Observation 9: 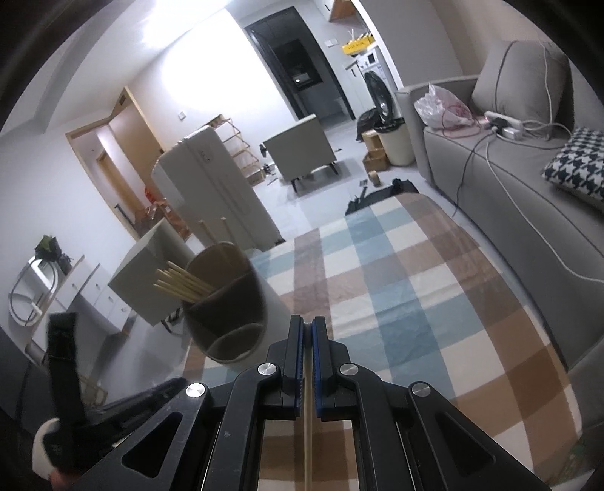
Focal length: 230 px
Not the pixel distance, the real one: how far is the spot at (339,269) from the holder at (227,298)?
21.6 centimetres.
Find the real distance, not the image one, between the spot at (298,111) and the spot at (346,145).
96.9 centimetres.
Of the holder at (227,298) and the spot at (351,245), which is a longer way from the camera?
The spot at (351,245).
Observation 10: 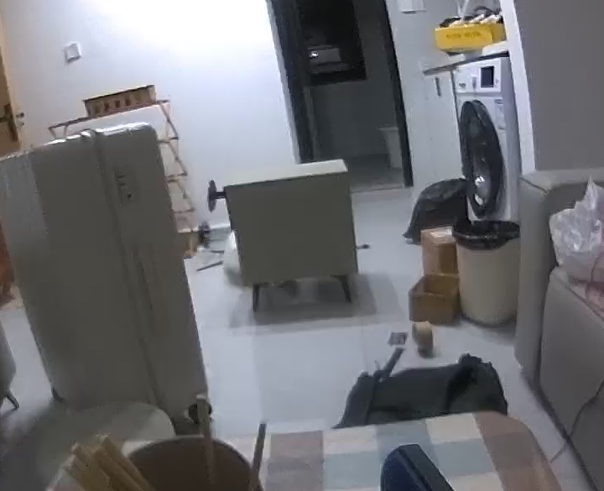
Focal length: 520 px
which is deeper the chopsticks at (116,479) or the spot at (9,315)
The spot at (9,315).
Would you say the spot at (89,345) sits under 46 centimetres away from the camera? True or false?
False.
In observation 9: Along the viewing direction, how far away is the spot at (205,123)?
225.3 centimetres.
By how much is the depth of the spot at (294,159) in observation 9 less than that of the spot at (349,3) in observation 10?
184.9 centimetres.
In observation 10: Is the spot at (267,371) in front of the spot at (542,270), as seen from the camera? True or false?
False.
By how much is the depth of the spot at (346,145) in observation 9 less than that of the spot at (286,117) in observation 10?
69.3 centimetres.
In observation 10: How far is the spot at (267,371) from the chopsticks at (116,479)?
119.0 centimetres.
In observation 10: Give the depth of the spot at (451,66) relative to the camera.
257.5 centimetres.
